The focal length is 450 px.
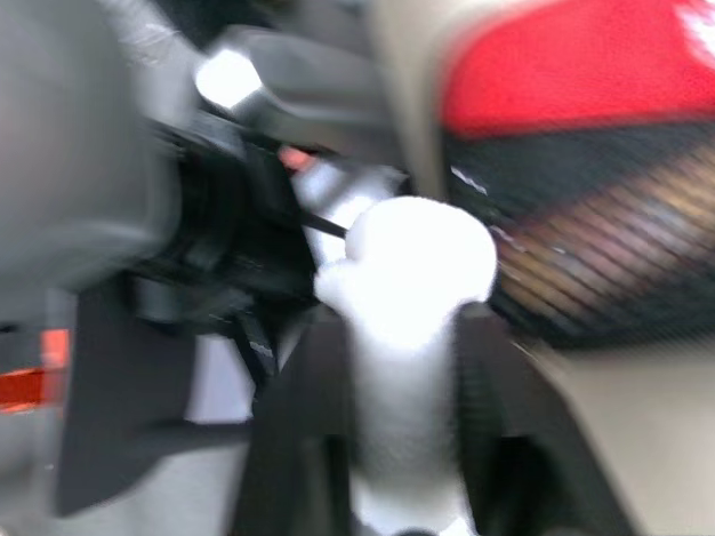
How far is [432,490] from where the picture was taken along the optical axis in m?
0.080

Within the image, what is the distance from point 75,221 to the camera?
0.361ft

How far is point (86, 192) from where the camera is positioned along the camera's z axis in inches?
4.11

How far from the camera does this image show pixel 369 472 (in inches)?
3.15

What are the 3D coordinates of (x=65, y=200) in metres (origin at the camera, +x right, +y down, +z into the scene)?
(-0.084, -0.019, 0.127)

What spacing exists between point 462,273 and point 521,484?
3.7cm

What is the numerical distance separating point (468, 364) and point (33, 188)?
0.411 ft

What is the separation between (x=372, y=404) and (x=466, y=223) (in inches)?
1.60

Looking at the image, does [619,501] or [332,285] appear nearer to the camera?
[619,501]

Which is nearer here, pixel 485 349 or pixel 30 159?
pixel 485 349

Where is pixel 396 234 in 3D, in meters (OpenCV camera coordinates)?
(0.008, -0.006, 0.089)

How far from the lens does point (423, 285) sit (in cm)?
8.2

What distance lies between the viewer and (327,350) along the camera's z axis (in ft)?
0.239

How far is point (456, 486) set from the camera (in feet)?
0.261

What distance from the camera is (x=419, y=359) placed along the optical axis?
3.03 inches

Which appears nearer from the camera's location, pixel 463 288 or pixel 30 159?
pixel 463 288

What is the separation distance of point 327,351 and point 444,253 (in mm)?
30
